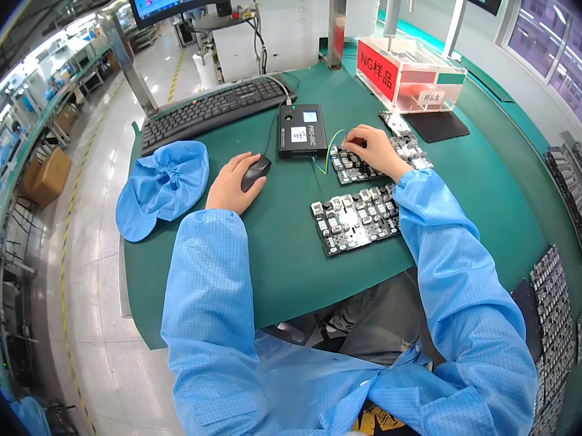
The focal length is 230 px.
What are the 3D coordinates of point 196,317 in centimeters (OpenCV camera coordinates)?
(-13.6, 14.2, 28.0)

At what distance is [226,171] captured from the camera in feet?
1.257

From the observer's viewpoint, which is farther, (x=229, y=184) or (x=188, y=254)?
(x=229, y=184)

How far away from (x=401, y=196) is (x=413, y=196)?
0.076 ft

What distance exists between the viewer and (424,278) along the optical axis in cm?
30.5

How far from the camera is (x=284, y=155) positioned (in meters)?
0.445

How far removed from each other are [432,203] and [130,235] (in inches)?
22.95

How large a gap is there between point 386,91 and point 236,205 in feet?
1.617

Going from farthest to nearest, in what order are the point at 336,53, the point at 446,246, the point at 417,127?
the point at 336,53
the point at 417,127
the point at 446,246

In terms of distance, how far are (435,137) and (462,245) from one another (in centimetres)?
36.4

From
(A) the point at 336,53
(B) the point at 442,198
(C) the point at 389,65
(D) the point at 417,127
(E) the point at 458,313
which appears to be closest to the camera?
(E) the point at 458,313

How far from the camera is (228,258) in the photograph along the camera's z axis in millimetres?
324

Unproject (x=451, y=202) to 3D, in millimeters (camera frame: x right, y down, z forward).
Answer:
(279, -27, 317)

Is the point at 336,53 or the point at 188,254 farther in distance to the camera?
the point at 336,53

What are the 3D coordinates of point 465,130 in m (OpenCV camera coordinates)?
(0.535, -0.270, 0.499)

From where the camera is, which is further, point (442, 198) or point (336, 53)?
point (336, 53)

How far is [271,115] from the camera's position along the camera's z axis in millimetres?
503

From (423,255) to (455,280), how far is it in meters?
0.074

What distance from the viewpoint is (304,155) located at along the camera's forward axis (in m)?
0.447

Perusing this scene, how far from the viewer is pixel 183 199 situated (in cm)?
39.5

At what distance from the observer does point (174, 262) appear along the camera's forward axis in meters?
0.327

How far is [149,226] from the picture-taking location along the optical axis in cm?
38.4

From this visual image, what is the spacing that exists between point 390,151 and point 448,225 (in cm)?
16.8
